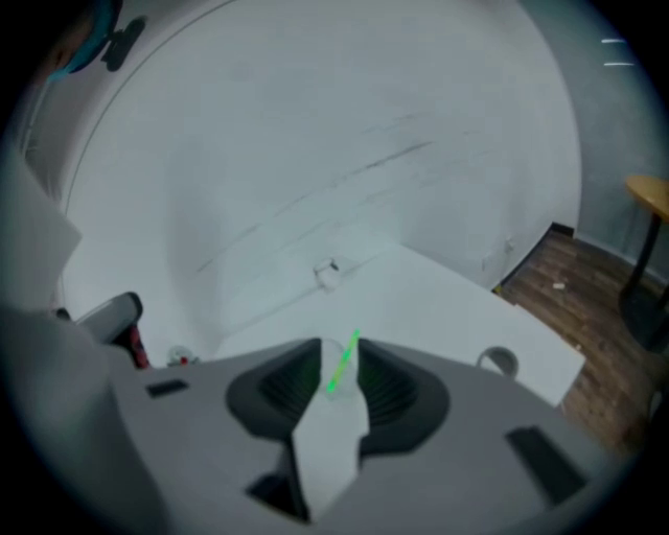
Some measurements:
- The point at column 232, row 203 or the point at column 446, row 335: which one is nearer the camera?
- Closer: the point at column 446, row 335
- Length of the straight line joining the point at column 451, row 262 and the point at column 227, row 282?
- Around 0.949 meters, point to point.
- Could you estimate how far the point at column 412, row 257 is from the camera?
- Its depth is about 0.472 meters.
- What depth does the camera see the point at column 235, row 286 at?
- That's 0.537 meters.
